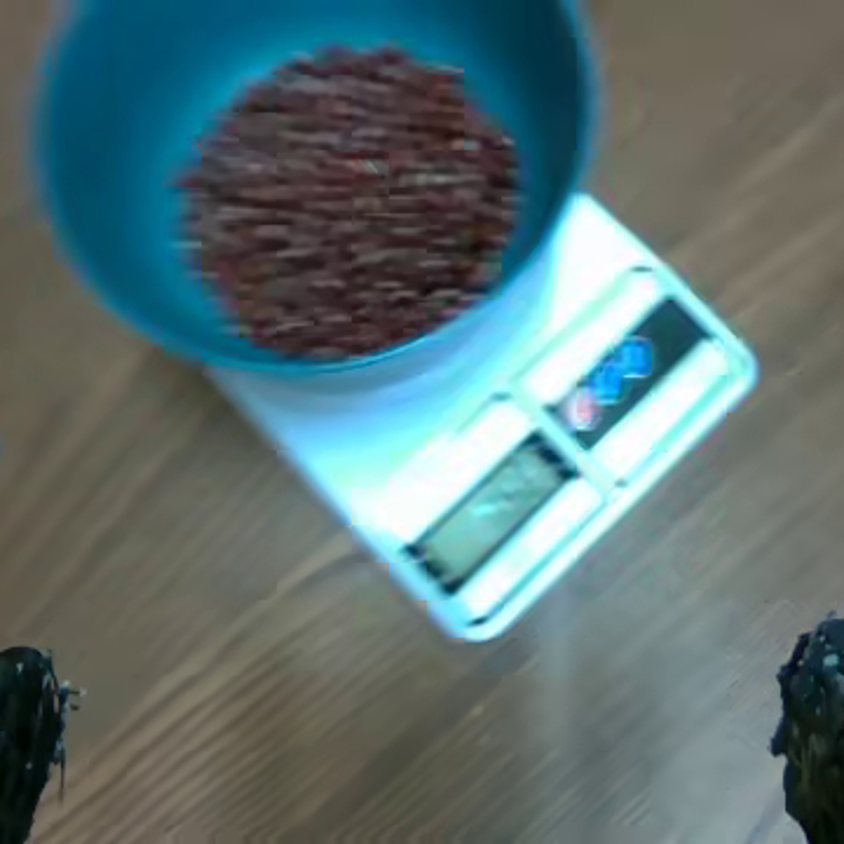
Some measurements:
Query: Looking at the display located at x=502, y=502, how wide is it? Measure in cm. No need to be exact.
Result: About 2 centimeters.
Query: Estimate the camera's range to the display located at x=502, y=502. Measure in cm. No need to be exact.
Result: About 28 centimeters.
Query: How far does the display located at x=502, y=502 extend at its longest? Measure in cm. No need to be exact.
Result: About 6 centimeters.
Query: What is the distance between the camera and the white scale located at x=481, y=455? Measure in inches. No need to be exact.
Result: About 11 inches.
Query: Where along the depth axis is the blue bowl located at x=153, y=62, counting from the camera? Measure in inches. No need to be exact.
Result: About 10 inches.
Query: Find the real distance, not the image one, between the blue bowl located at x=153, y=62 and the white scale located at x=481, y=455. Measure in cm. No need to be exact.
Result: About 18 centimeters.
